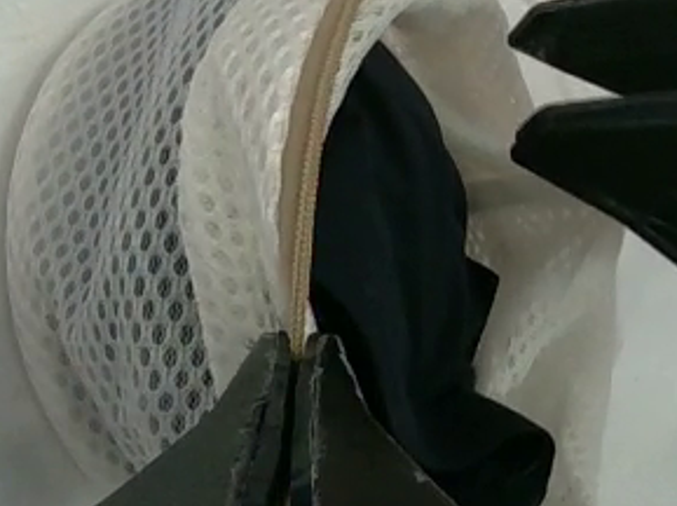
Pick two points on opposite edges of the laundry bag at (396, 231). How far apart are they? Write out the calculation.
Real span ≈ 16.5 cm
Opposite edges: (9, 194), (618, 253)
Span in the image = sqrt((618 - 9)^2 + (253 - 194)^2) = 612 px
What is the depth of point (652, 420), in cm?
43.7
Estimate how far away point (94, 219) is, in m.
0.179
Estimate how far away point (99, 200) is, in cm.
17.9
